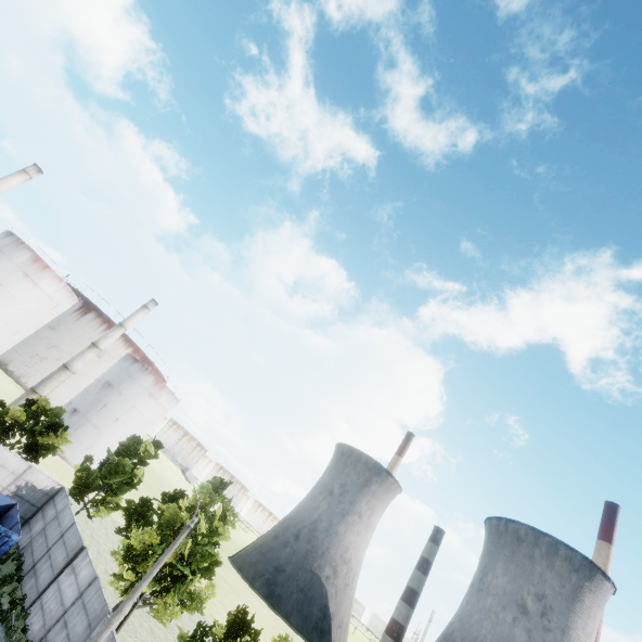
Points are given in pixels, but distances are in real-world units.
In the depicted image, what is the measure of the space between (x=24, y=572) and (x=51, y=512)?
13.6 ft

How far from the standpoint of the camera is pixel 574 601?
65.6m

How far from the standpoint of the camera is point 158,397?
59.4 metres

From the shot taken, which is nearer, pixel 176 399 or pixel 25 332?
pixel 25 332

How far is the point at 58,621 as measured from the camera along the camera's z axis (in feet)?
55.5

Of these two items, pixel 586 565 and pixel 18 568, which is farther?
pixel 586 565

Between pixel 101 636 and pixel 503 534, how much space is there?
3402 inches

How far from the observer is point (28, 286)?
4649 centimetres

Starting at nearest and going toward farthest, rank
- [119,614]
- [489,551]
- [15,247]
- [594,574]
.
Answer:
1. [119,614]
2. [15,247]
3. [594,574]
4. [489,551]

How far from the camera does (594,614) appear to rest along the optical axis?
6624 centimetres

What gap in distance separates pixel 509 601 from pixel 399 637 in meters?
28.6

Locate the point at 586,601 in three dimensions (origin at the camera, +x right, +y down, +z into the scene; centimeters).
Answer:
(4983, 5297, 6610)

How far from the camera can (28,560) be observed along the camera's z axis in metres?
21.5

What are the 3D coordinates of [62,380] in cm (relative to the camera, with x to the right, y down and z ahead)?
(-3811, 876, 5024)

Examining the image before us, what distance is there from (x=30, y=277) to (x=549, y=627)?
103 m

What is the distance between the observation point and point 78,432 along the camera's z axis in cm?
5247

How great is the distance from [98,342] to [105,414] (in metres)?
11.7

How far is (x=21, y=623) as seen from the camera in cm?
1764

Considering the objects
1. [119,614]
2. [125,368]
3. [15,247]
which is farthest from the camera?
[125,368]

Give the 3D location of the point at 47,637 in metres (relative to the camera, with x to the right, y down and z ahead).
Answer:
(-13.32, 15.36, 16.52)

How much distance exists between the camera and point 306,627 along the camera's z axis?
77.6 m

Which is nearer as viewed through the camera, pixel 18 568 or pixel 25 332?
pixel 18 568

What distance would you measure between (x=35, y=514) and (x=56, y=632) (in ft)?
39.2
